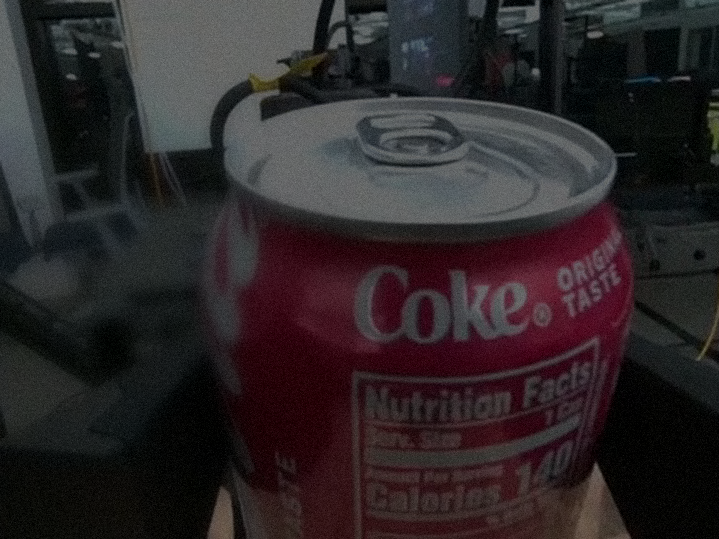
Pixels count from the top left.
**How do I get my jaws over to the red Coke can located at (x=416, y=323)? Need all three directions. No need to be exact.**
0 cm left, then 3 cm up, then 4 cm back

